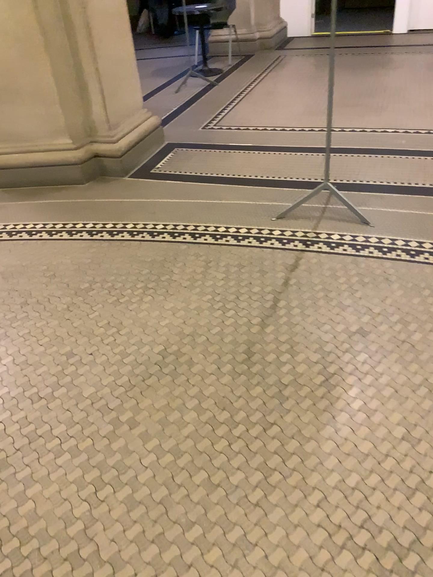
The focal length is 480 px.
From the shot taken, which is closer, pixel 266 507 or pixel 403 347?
pixel 266 507

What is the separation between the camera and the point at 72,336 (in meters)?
2.03

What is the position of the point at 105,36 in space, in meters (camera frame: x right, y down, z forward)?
(-0.72, -1.63, 3.16)

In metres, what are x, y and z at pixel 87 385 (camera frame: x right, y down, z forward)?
(-0.48, 0.39, 1.79)

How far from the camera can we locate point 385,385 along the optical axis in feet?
5.46

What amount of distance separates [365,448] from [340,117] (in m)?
3.32

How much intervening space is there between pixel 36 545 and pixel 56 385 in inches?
23.8

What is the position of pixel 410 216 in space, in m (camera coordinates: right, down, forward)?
(1.07, -0.36, 2.63)

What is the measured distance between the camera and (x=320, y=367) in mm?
1760

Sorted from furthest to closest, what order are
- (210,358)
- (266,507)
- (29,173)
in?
(29,173)
(210,358)
(266,507)

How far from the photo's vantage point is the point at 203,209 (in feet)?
9.53

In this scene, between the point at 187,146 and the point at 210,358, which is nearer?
the point at 210,358

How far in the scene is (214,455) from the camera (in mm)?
1490

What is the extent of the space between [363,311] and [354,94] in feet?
10.7

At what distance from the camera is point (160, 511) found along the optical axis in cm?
136

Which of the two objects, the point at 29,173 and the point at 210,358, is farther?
the point at 29,173

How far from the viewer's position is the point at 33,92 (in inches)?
123

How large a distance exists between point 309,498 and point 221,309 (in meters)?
0.92

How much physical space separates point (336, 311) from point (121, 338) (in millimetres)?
902

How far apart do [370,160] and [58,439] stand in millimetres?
2680

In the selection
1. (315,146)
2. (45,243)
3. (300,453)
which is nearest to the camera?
(300,453)

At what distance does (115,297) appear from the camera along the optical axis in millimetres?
2229

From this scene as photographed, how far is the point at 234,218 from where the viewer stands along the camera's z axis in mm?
2771
